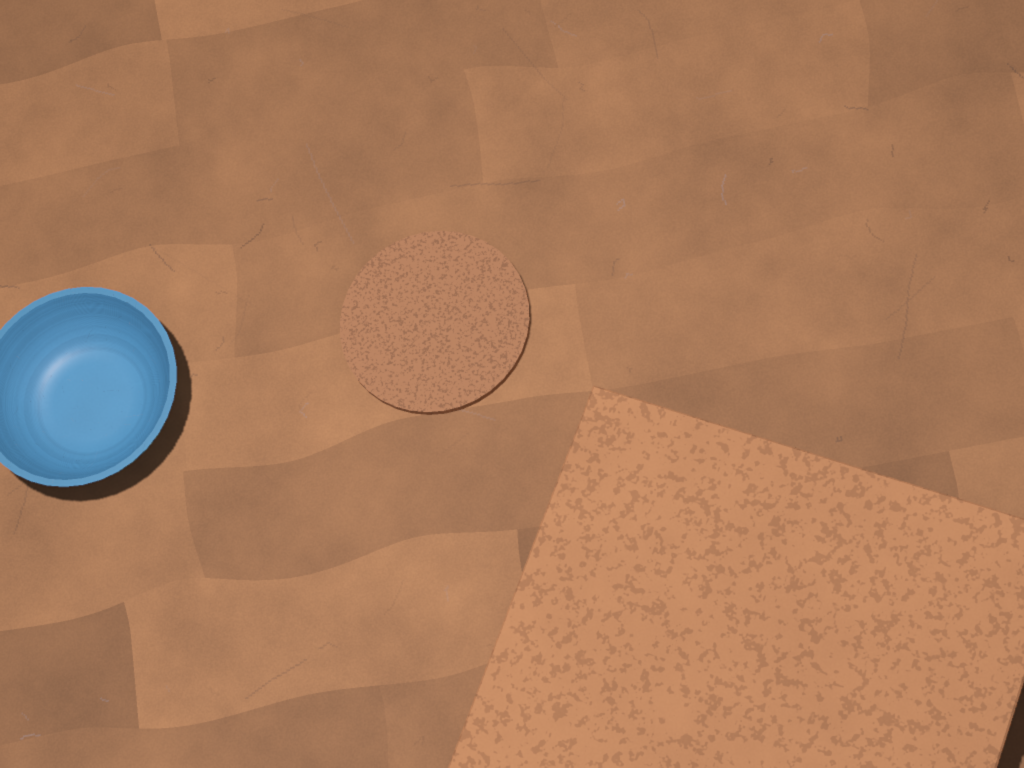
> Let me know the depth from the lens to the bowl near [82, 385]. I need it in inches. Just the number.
38.8
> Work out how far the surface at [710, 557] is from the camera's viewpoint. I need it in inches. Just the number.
34.8
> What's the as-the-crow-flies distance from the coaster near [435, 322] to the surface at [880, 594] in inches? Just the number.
9.2
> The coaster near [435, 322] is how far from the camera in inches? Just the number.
38.1
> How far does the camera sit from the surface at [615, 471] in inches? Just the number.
35.5
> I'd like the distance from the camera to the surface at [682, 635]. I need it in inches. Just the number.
34.5
